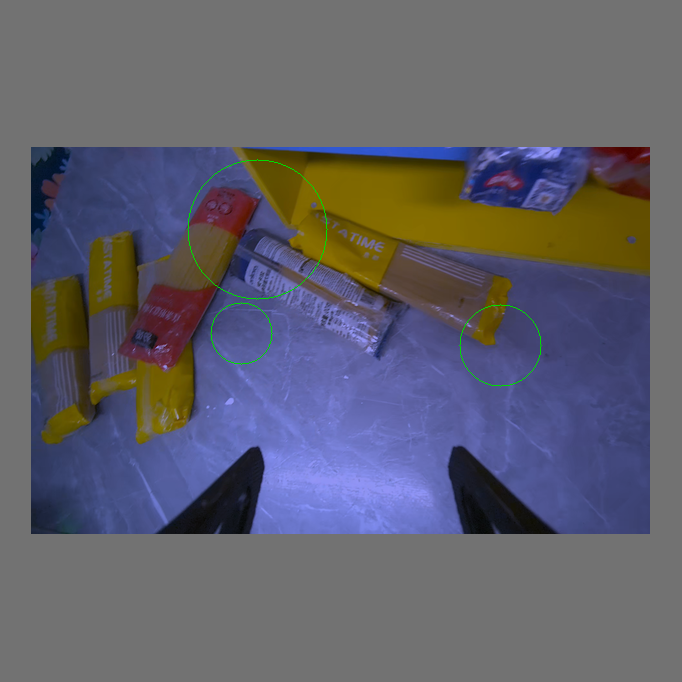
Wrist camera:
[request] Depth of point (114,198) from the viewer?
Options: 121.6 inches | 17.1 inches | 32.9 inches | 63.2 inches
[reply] 17.1 inches
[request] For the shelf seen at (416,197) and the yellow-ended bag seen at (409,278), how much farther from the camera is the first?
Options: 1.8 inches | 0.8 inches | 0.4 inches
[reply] 1.8 inches
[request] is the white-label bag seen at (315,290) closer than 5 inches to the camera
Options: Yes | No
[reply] No
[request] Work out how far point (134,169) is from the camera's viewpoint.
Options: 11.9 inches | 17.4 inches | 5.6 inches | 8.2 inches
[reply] 17.4 inches
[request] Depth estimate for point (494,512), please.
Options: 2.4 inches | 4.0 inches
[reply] 2.4 inches
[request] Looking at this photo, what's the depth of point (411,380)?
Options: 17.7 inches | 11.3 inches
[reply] 11.3 inches
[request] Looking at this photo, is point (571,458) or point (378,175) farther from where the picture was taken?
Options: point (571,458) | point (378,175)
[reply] point (378,175)
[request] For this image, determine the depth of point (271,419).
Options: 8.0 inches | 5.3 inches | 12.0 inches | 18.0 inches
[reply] 12.0 inches
